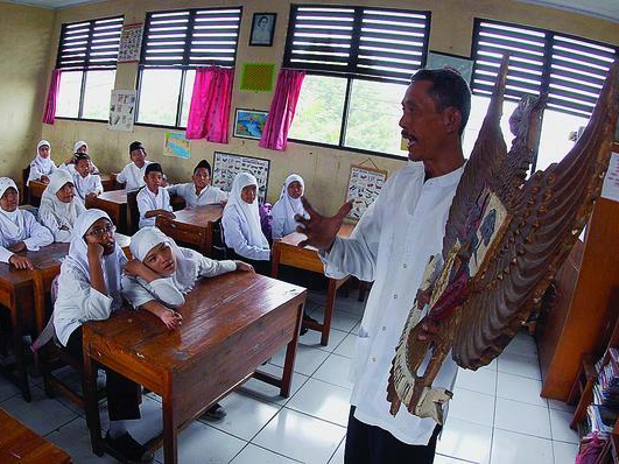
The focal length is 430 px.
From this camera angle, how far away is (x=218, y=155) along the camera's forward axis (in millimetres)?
5740

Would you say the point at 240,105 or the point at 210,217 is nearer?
the point at 210,217

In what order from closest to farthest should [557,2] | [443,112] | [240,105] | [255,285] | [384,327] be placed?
[443,112] < [384,327] < [255,285] < [557,2] < [240,105]

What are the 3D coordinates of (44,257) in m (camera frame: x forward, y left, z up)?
(2.73, 1.69, -0.16)

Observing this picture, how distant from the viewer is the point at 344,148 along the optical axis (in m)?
5.00

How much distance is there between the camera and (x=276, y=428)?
2447mm

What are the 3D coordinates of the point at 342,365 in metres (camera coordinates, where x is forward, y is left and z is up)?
(3.22, -0.24, -0.99)

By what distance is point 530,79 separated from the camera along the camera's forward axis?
178 inches

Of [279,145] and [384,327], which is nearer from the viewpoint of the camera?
[384,327]

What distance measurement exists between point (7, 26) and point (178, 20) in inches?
144

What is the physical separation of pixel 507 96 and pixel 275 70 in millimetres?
2621

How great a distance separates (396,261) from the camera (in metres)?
1.15

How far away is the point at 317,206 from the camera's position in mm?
5203

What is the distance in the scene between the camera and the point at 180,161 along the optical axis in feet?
20.0

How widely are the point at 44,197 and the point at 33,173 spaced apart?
118 inches

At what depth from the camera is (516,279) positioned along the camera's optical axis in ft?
1.41

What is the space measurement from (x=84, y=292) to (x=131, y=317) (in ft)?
0.94

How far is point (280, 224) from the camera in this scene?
4.53 m

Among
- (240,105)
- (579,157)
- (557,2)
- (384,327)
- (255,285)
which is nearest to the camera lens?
(579,157)

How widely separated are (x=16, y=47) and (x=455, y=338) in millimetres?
9384

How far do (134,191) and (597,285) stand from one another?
434 cm

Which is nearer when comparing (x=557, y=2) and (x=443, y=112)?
(x=443, y=112)

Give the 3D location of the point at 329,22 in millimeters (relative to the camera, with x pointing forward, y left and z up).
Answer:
(4961, -223, 2383)
